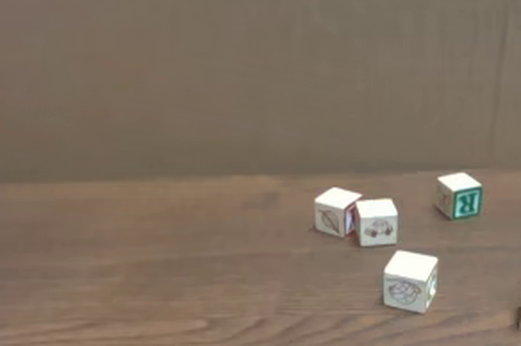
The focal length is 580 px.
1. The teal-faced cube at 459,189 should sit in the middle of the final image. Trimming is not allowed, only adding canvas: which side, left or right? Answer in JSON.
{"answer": "right"}
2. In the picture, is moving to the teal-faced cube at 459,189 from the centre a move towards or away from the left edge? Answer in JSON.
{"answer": "away from"}
